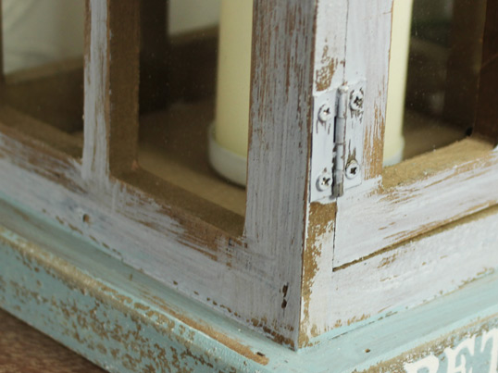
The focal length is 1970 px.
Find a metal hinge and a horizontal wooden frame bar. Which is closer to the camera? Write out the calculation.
Metal hinge: pixel (337, 142), depth ≈ 47.2 cm
Horizontal wooden frame bar: pixel (494, 237), depth ≈ 53.2 cm
Comparison: 47.2 < 53.2
Closer to the camera: metal hinge
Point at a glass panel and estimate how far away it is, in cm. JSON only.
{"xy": [439, 14], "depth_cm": 49.8}
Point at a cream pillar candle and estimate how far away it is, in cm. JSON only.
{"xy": [236, 33], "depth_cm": 50.0}
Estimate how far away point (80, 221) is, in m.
0.529
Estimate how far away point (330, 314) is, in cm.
49.4
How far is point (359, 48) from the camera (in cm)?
46.8
